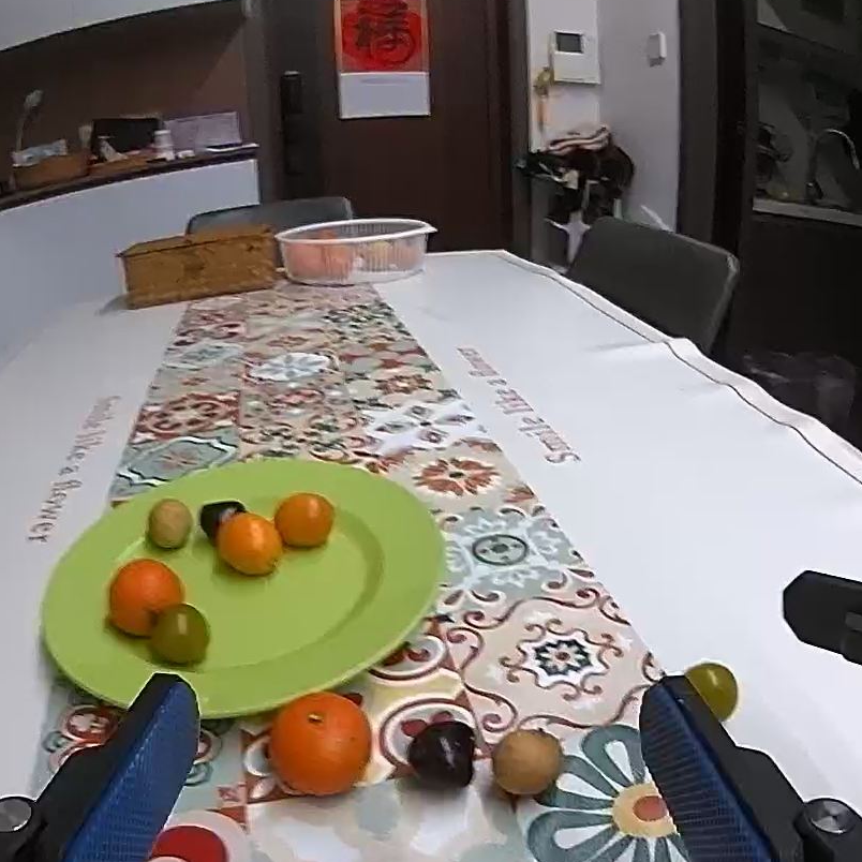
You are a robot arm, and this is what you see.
With the photo rotated by two full turns, is the green fruit at pixel (179, 632) to the left or right of the dark fruit at pixel (441, 758)?
left
To push the dark fruit at pixel (441, 758) toward the green fruit at pixel (179, 632), should I put my hand on the right or left side of the dark fruit at pixel (441, 758), as seen from the camera?
right
